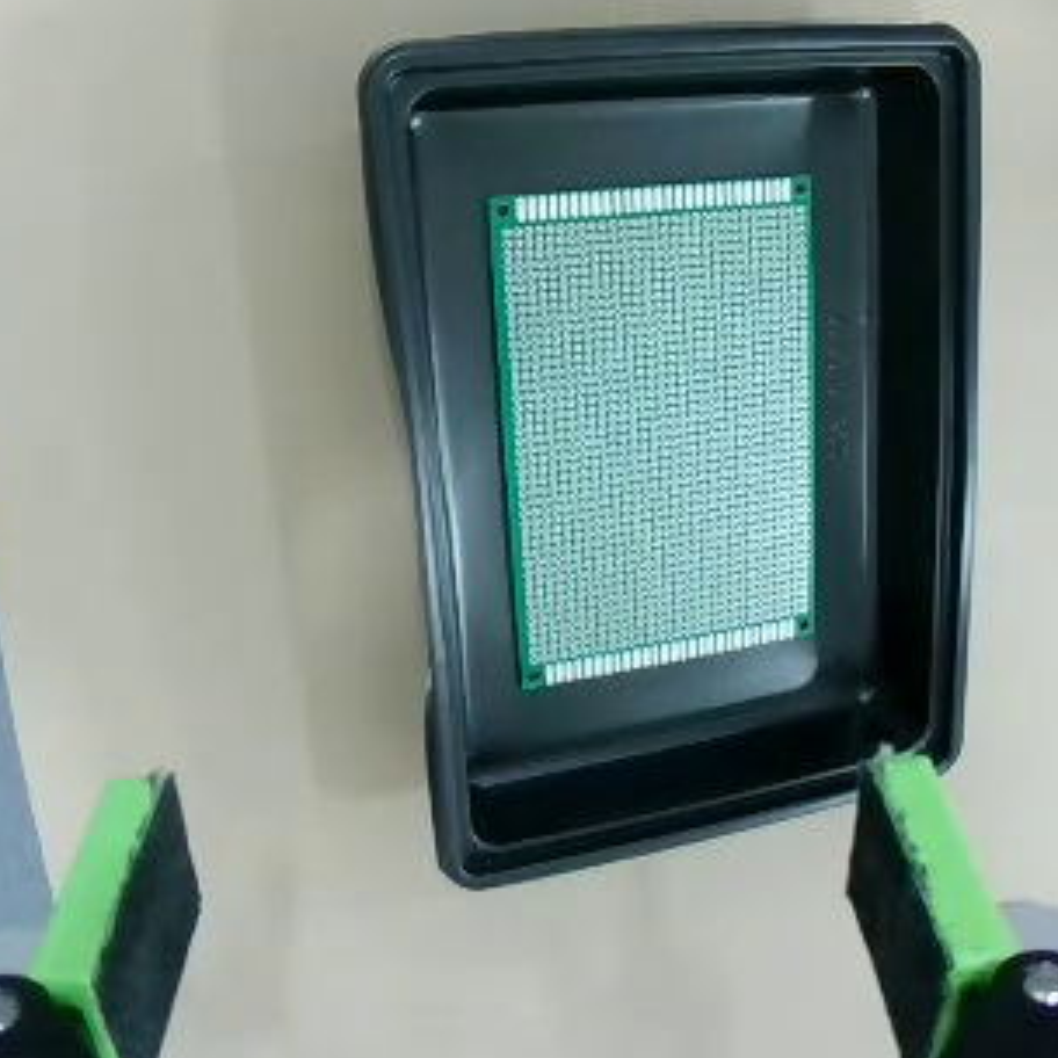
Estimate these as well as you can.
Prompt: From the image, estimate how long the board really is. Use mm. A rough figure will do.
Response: 118mm

